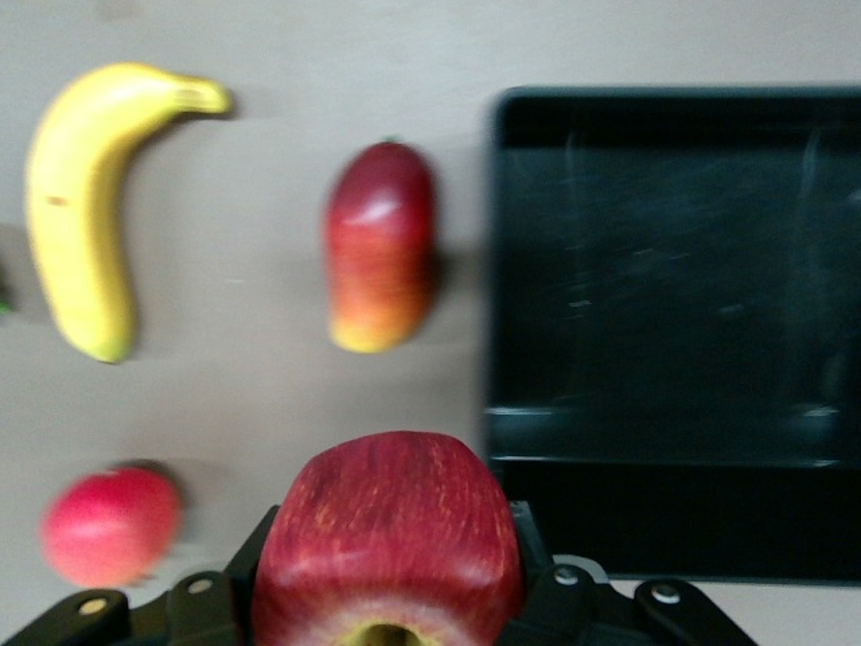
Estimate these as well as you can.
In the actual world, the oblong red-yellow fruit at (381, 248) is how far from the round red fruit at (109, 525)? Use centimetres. 25.4 centimetres
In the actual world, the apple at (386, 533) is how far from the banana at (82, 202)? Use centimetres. 28.6 centimetres
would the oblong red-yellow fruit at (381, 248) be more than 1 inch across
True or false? true
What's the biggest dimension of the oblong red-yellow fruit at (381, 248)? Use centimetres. 11.4 centimetres
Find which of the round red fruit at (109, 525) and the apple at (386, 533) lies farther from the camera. the round red fruit
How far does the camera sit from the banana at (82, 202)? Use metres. 0.294 metres
